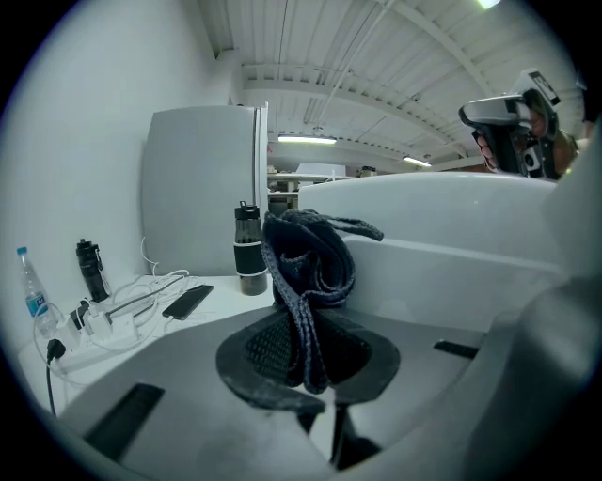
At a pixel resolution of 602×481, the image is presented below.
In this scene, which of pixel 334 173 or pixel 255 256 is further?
pixel 334 173

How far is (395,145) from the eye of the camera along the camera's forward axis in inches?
120.53

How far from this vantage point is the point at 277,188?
3.769 m

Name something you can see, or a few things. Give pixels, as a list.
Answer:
- dark cloth (311, 263)

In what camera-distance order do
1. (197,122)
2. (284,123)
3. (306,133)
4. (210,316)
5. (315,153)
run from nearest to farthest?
(210,316) < (197,122) < (284,123) < (306,133) < (315,153)

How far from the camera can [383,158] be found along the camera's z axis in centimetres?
372.4

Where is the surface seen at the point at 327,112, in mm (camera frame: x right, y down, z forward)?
(493, -2307, 2155)

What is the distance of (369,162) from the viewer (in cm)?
367.5

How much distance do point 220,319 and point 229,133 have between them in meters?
0.669

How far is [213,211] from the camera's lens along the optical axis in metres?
0.518

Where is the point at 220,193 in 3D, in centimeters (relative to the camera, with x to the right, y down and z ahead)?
(-32.6, -16.6, 51.9)

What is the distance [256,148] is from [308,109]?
248.0cm

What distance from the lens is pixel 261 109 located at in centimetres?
50.8

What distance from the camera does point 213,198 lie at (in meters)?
0.512

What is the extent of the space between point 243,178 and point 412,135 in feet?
13.215

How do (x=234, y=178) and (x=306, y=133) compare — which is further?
(x=306, y=133)

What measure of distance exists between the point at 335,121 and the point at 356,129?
21.98 inches

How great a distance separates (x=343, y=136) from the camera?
10.012 ft
